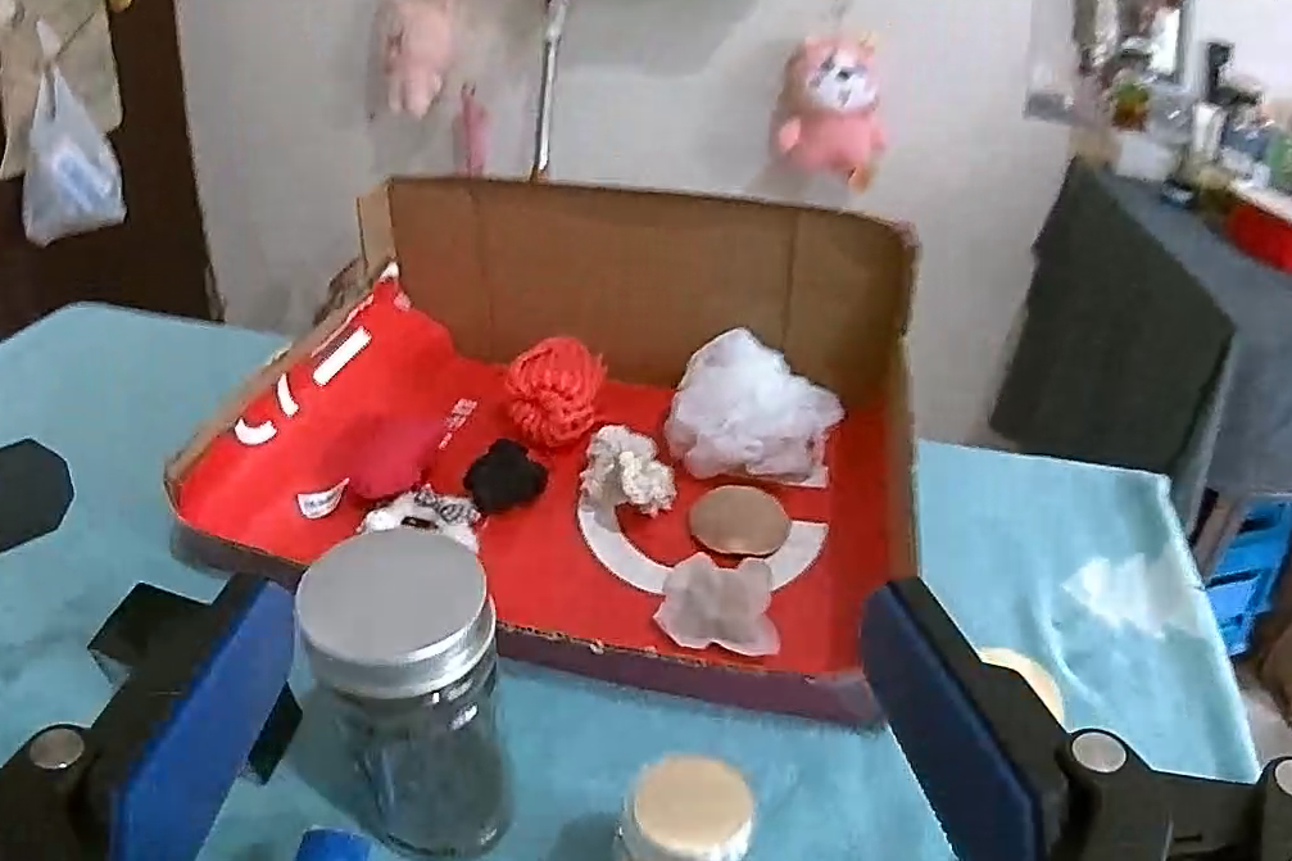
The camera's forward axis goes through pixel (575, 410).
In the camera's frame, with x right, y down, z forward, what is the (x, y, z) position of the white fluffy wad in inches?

(3.8, 0.8, 16.9)

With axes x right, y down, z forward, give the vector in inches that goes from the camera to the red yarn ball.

(-0.3, 0.4, 18.4)

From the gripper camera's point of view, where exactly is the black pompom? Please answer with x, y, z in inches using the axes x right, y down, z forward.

(-1.4, 2.3, 16.5)

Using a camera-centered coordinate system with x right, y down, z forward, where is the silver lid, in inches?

(-1.9, 2.6, 8.3)

